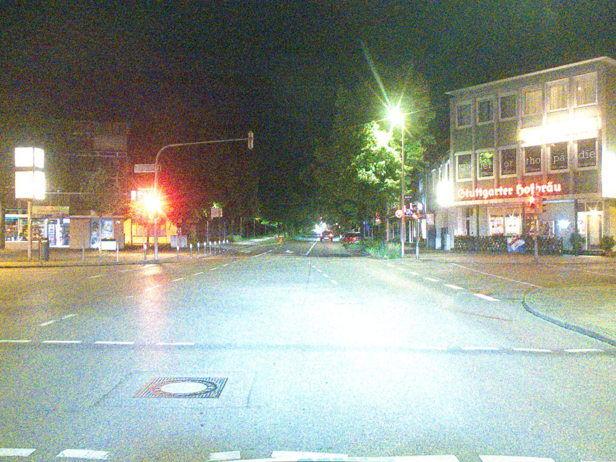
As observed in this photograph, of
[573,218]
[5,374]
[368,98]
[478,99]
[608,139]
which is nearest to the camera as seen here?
[5,374]

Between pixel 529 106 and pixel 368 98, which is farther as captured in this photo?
pixel 368 98

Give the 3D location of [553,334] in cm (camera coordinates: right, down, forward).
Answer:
(376, 152, 951)

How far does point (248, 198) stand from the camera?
70310 millimetres

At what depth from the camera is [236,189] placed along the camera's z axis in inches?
2688

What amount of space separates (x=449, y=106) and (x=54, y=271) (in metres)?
26.8

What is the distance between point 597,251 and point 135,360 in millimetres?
33682

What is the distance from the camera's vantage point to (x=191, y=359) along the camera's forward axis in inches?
293

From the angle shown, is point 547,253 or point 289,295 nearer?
point 289,295

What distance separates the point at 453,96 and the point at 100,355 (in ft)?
118

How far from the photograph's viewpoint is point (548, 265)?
92.0 feet

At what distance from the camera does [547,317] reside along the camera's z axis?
11.4m

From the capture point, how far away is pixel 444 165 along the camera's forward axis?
4473 centimetres

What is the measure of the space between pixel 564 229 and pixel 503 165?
5142 mm

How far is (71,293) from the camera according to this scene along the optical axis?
1570 cm

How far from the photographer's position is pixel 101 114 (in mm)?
56262

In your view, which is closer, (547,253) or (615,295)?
(615,295)

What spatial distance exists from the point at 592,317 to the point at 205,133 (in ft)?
168

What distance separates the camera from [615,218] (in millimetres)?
35498

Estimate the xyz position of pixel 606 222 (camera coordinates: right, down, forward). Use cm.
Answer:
(1706, -44, 3530)

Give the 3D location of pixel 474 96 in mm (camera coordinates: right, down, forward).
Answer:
(10563, -8119, 39374)

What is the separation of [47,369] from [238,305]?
20.0 ft

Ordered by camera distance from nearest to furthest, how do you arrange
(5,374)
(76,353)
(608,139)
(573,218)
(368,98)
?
1. (5,374)
2. (76,353)
3. (608,139)
4. (573,218)
5. (368,98)
